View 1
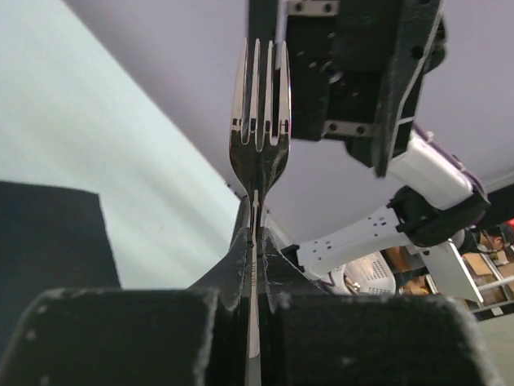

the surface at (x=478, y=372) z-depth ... 30 mm.
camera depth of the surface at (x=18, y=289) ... 334 mm.
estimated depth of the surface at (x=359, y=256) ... 568 mm.
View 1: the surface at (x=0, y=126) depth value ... 398 mm.
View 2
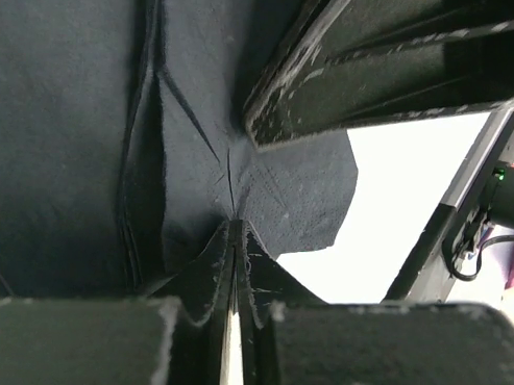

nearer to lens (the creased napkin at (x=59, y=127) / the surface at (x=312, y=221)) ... The creased napkin at (x=59, y=127).
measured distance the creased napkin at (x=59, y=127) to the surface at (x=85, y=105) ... 9 mm.
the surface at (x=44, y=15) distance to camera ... 86 mm.
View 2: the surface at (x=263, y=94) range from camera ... 125 mm.
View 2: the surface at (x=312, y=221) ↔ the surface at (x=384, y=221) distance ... 112 mm.
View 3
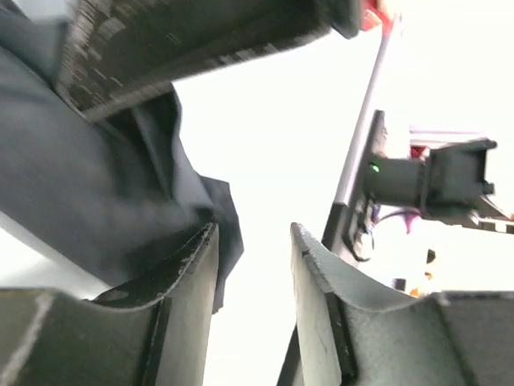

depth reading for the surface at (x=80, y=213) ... 113 mm.
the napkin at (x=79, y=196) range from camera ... 112 mm.
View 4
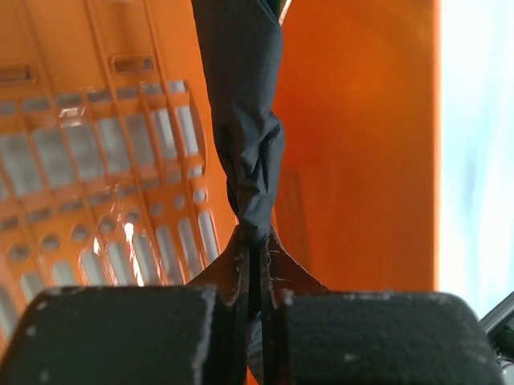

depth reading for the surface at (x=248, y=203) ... 109 mm.
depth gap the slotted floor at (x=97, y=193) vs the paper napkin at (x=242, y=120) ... 91 mm.
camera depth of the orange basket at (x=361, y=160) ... 144 mm.
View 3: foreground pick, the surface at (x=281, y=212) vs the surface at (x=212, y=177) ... The surface at (x=212, y=177).
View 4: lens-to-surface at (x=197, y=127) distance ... 219 mm.
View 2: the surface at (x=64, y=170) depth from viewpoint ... 100 mm.
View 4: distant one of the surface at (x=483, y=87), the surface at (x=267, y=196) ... The surface at (x=483, y=87).
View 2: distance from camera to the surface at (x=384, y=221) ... 275 mm.
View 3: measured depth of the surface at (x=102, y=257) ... 122 mm.
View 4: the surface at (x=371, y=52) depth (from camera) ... 124 mm.
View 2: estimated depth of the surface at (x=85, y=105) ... 99 mm.
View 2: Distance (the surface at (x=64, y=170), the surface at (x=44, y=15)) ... 36 mm.
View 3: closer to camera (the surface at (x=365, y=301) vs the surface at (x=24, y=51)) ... The surface at (x=365, y=301).
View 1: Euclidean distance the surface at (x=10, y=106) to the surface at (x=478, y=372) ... 539 mm.
